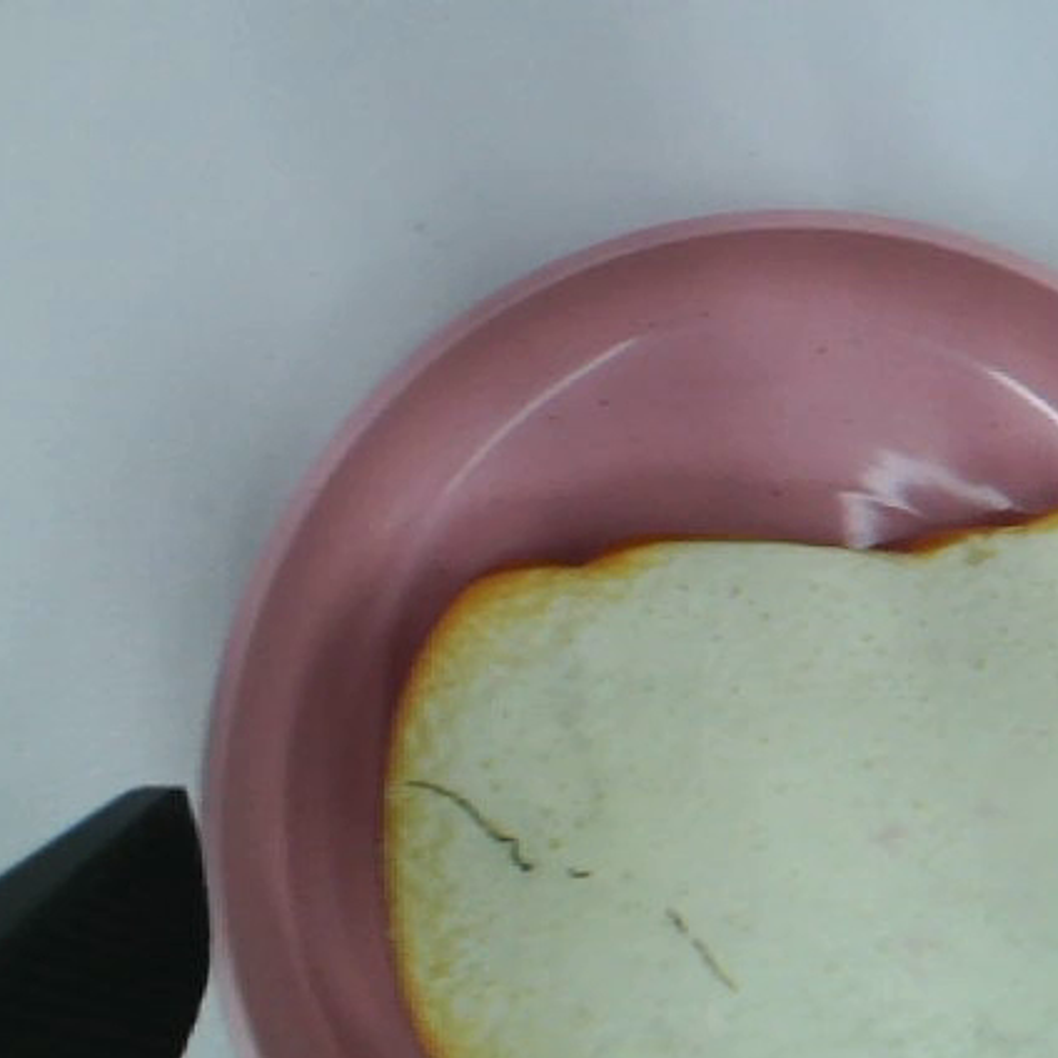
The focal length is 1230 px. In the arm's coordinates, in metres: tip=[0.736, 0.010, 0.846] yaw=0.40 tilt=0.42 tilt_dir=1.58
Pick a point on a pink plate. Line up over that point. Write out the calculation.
Pink plate: pixel (802, 375)
Spot straight below the gripper: (546, 743)
Gap right in the image ≈ 0.050 m
Gap up in the image ≈ 0.067 m
Image right, in the arm's axes = (cos(yaw), sin(yaw)) = (cos(0.40), sin(0.40)) = (0.921, 0.389)
Image up, in the arm's axes = (-sin(yaw), cos(yaw)) = (-0.389, 0.921)
Move = gap right × image right + gap up × image up = 0.050 × (0.921, 0.389) + 0.067 × (-0.389, 0.921) = (0.020, 0.081) m
Goal = tip + move = (0.736, 0.010) + (0.020, 0.081) = (0.756, 0.091) m
Distance to move = √(0.020² + 0.081²) = 0.083 m
Lined up to begin with (within 0.02 m)? 0.083 ≥ 0.02, so no
